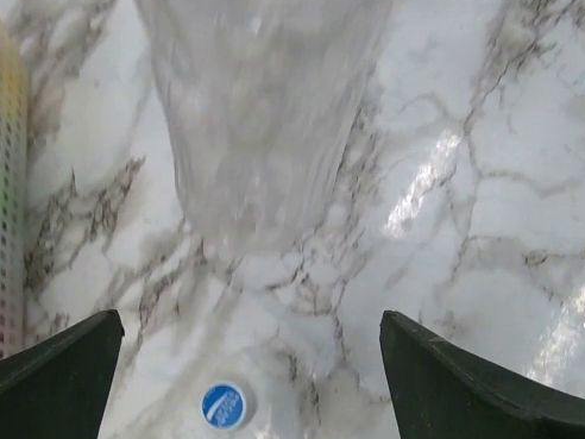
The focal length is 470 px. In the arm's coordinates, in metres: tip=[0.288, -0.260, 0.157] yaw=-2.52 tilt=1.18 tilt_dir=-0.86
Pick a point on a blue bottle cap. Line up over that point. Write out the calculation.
Blue bottle cap: pixel (224, 401)
Where the gripper would land: (307, 360)
Error right in the picture ≈ -0.047 m
Error up in the picture ≈ -0.023 m
Picture right, in the arm's axes = (cos(yaw), sin(yaw)) = (cos(-2.52), sin(-2.52)) = (-0.813, -0.582)
Picture up, in the arm's axes = (-sin(yaw), cos(yaw)) = (0.582, -0.813)
Move = error right · picture right + error up · picture up = -0.047 · (-0.813, -0.582) + (-0.023) · (0.582, -0.813) = (0.025, 0.046) m
Target = tip + move = (0.288, -0.260) + (0.025, 0.046) = (0.313, -0.214) m
Length of the move = √(0.025² + 0.046²) = 0.052 m
Already lined up (within 0.02 m)? 0.052 ≥ 0.02, so no
